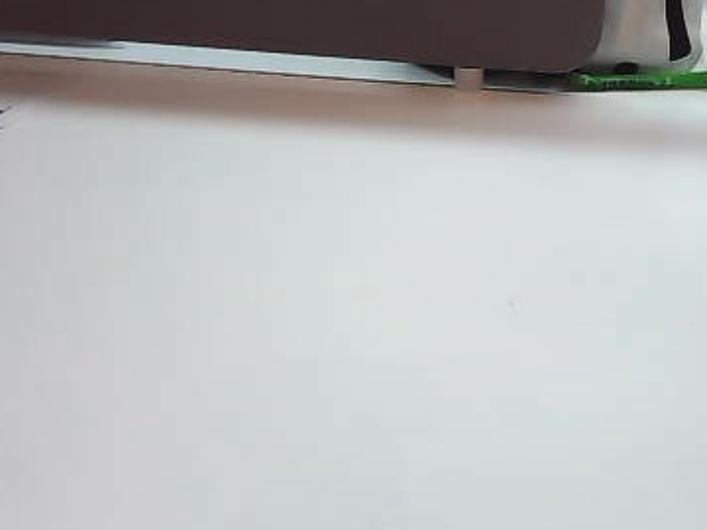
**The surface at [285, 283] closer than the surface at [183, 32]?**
yes

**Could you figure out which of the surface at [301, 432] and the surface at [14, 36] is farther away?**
the surface at [14, 36]

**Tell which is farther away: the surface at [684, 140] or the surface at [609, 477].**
the surface at [684, 140]

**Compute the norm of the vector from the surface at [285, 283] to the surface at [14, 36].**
48.5 centimetres

